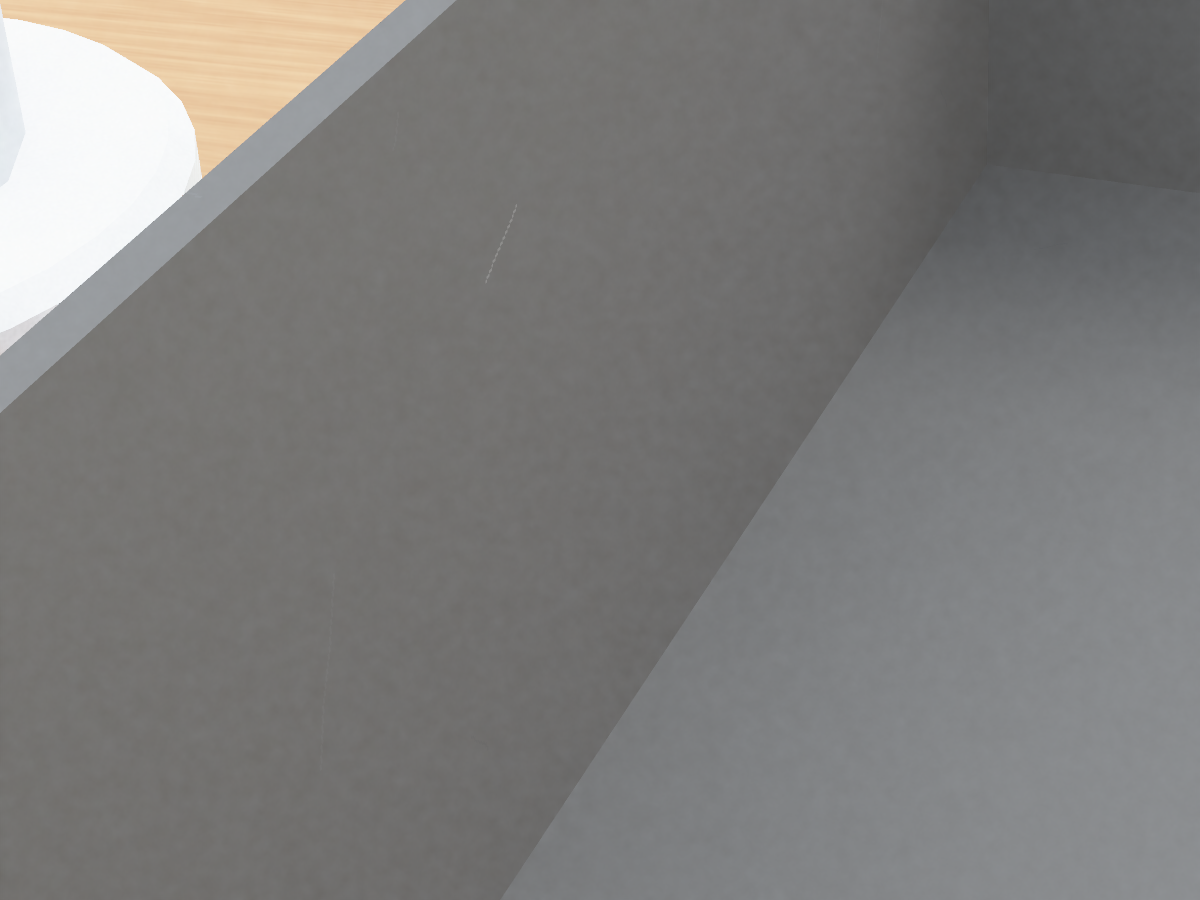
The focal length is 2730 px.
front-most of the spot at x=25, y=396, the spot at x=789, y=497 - The spot at x=25, y=396
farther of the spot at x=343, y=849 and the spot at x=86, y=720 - The spot at x=343, y=849
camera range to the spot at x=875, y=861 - 345 mm
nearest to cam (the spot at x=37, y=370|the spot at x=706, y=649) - The spot at x=37, y=370
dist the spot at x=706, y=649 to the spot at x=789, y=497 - 39 mm
